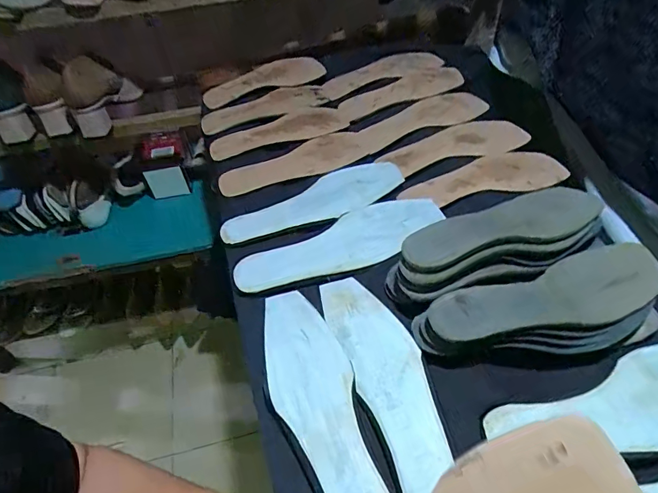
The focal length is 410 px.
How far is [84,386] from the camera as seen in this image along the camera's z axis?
1.436 metres

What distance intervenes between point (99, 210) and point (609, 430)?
1046 millimetres

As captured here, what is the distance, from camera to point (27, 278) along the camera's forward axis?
0.987 metres

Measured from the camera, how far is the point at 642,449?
35.9 centimetres

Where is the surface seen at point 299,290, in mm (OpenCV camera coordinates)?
(-35, 53, 491)

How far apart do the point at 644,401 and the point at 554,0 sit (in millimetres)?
680

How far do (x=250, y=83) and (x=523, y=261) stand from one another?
60.3 cm

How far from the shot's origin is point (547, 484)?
0.700 ft

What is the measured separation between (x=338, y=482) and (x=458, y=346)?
16.7 centimetres

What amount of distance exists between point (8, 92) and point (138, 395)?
1.053m

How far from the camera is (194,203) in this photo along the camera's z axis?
1053 millimetres

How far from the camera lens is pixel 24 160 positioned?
2.930 feet

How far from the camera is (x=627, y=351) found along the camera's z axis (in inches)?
16.34

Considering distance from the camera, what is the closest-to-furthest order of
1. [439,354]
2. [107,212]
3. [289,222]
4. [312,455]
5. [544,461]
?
[544,461] → [312,455] → [439,354] → [289,222] → [107,212]

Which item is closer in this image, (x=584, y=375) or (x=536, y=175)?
(x=584, y=375)

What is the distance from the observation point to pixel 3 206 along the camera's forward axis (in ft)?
3.148

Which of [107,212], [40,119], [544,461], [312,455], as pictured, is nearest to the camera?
[544,461]

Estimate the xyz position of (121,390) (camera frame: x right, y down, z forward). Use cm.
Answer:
(-74.0, 51.3, 144.3)

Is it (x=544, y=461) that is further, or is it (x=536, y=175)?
(x=536, y=175)

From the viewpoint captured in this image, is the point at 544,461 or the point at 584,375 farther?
the point at 584,375

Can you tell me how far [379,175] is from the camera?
0.611m

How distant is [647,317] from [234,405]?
1234mm

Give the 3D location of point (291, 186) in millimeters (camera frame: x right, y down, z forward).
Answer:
(-57, -90, 620)
